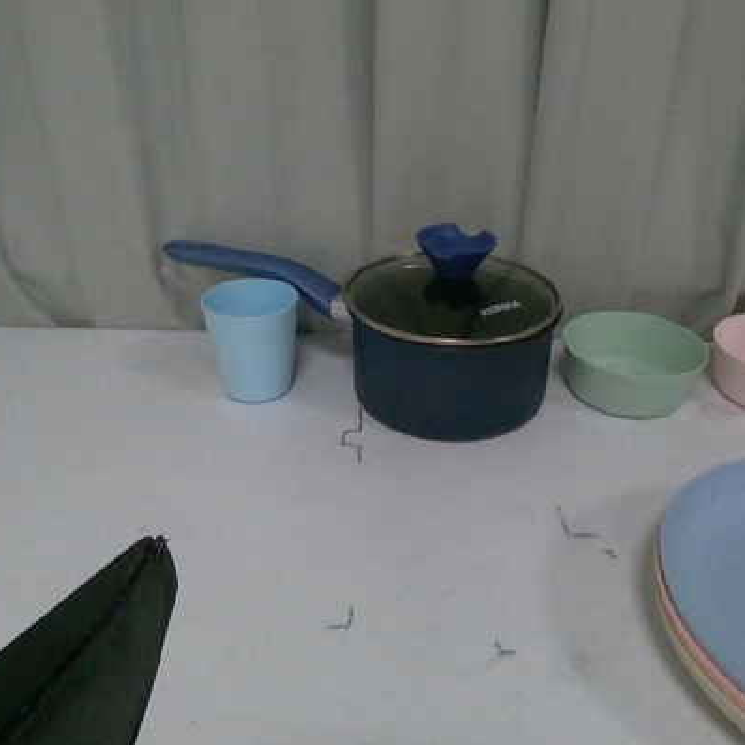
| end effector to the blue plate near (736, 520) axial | 28.8 cm. |
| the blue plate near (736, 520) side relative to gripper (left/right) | Right. |
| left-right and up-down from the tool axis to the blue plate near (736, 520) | 20.8 cm to the right and 24.0 cm down. |
